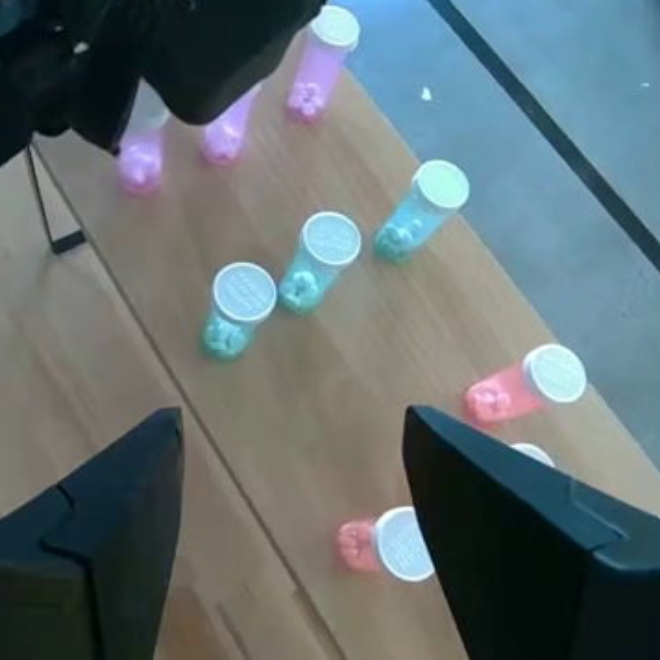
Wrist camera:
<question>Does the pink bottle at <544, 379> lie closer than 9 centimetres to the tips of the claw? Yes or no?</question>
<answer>No.</answer>
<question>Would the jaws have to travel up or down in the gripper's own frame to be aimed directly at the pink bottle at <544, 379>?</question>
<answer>Down.</answer>
